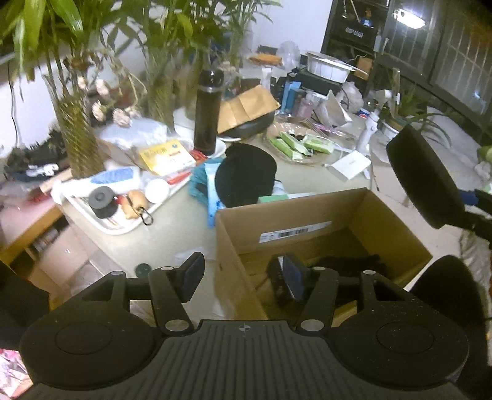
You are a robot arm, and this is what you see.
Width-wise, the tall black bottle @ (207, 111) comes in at 6.0 cm.
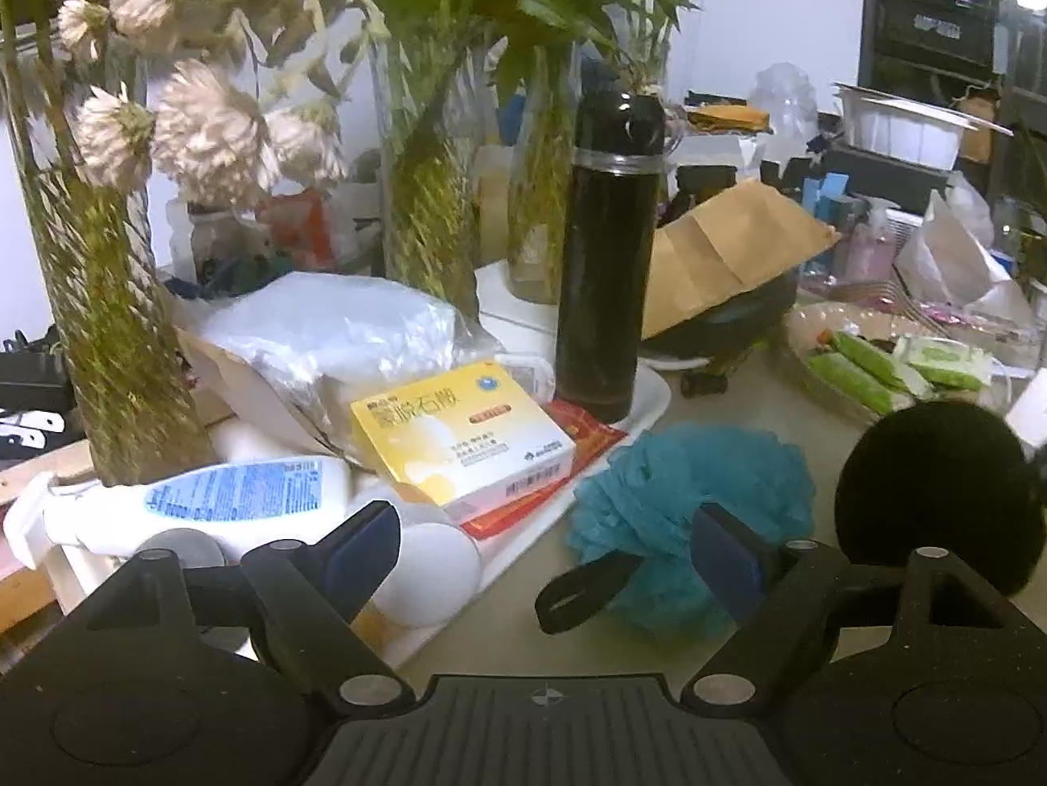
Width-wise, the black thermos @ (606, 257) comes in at 6.1 cm.
